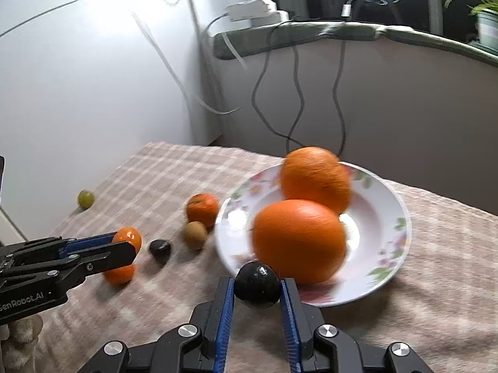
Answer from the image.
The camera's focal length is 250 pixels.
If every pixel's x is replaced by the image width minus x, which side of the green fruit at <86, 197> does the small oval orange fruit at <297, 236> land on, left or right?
Left
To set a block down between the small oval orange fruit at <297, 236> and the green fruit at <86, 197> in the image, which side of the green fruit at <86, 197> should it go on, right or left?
Right
